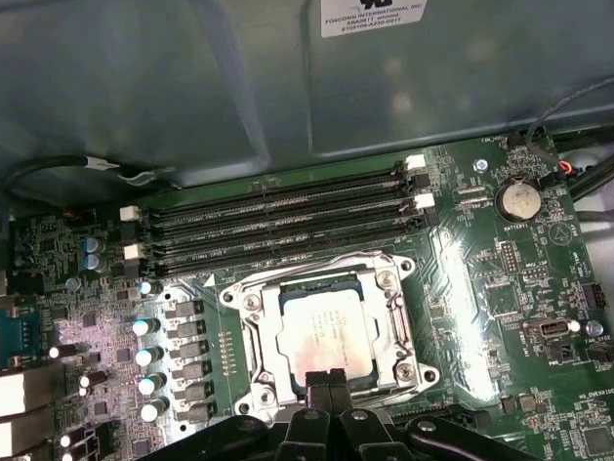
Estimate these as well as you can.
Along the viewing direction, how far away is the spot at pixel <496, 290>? Maybe 20.1 cm.
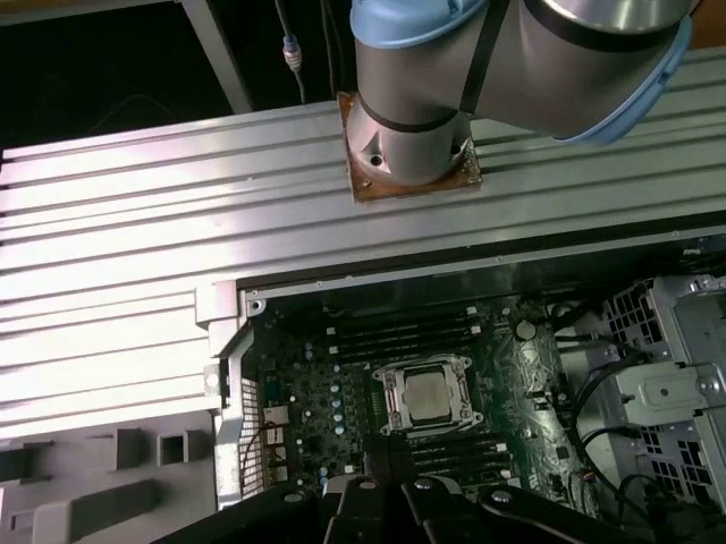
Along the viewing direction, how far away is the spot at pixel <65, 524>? Maybe 32.6 cm.
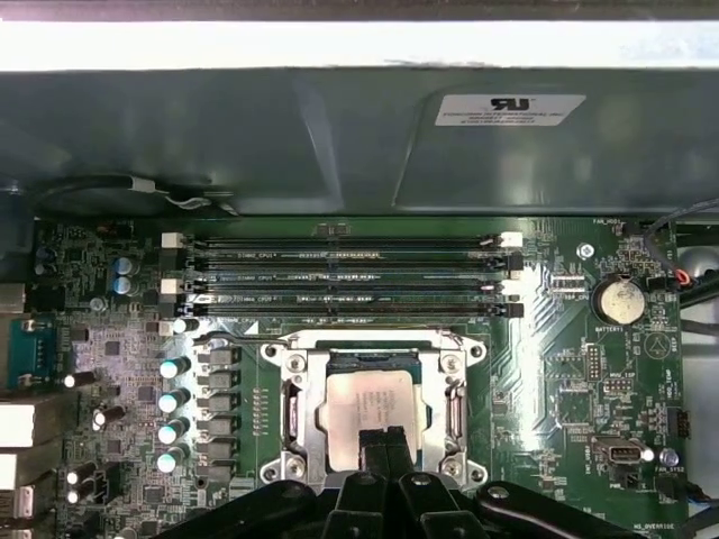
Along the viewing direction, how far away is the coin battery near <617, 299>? Maybe 20.0 cm.
